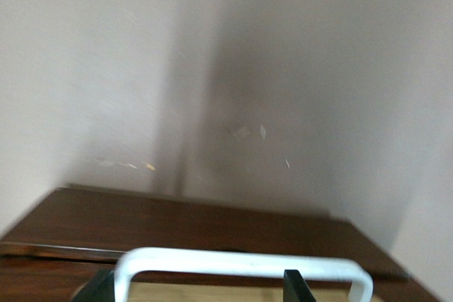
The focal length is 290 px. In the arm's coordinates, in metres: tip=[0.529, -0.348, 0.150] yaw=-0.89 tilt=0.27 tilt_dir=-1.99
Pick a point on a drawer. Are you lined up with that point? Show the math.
Drawer: pixel (200, 243)
Going straight down, the gripper lands at: (198, 271)
Gap right in the image ~ 0.005 m
Gap up in the image ~ -0.023 m, ignoring height (the point only appears above the landing spot because of the viewpoint)
Image right, in the arm's axes = (cos(yaw), sin(yaw)) = (cos(-0.89), sin(-0.89)) = (0.629, -0.777)
Image up, in the arm's axes = (-sin(yaw), cos(yaw)) = (0.777, 0.629)
Move = gap right * image right + gap up * image up = 0.005 * (0.629, -0.777) + (-0.023) * (0.777, 0.629) = (-0.015, -0.018) m
Goal = tip + move = (0.529, -0.348) + (-0.015, -0.018) = (0.514, -0.366) m
Distance to move = sqrt((-0.015)**2 + (-0.018)**2) = 0.023 m
Lined up (within 0.02 m)? 0.023 >= 0.02, so no
